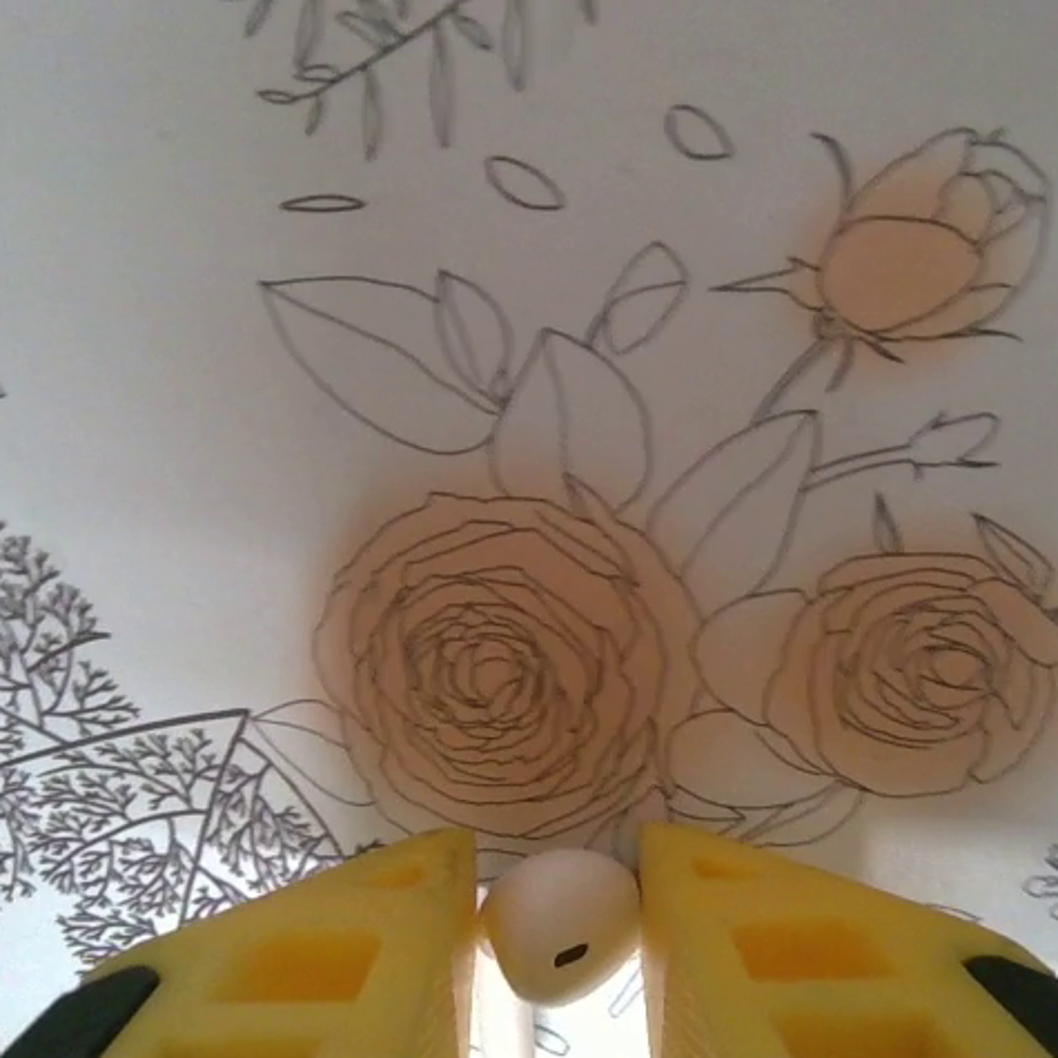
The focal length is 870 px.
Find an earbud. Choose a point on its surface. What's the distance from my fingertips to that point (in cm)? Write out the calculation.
Where the fingertips would meet: at (556, 865), depth ≈ 9.3 cm
Earbud: at (562, 914), depth ≈ 9.0 cm
Forward = object depth − fingertip depth = 9.0 − 9.3 = -0.3 cm
Right of the fingertips ≈ 0.1 cm
Down from the fingertips ≈ 0.4 cm
Distance = √(forward² + right² + down²) = √((-0.3)² + 0.1² + 0.4²) = 0.5 cm
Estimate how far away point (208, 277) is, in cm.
8.4
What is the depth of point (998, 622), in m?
0.08
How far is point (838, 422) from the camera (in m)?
0.08
